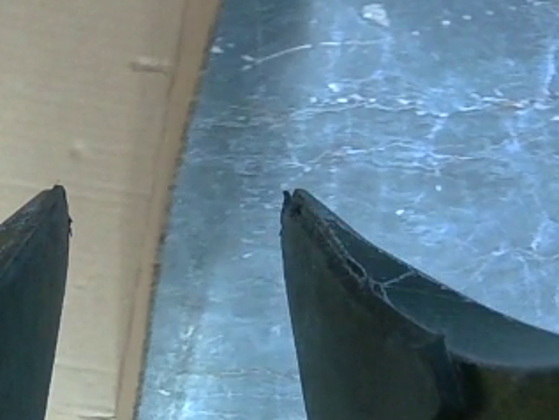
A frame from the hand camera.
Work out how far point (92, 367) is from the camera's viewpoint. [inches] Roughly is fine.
11 inches
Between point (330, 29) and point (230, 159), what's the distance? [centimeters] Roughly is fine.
6 centimeters
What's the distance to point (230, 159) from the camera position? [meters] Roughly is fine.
0.24 meters
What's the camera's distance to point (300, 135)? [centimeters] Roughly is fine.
24 centimeters
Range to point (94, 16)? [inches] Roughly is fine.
8 inches
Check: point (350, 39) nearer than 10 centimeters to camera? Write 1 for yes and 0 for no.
0
